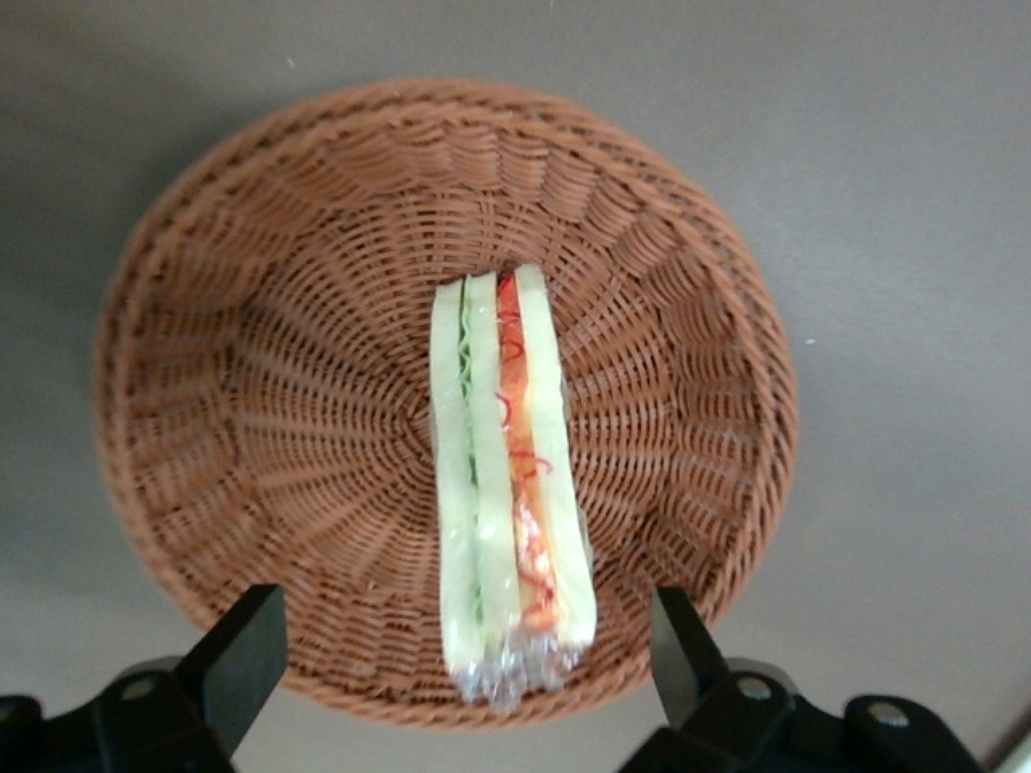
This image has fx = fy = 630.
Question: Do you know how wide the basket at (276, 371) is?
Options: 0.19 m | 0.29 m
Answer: 0.29 m

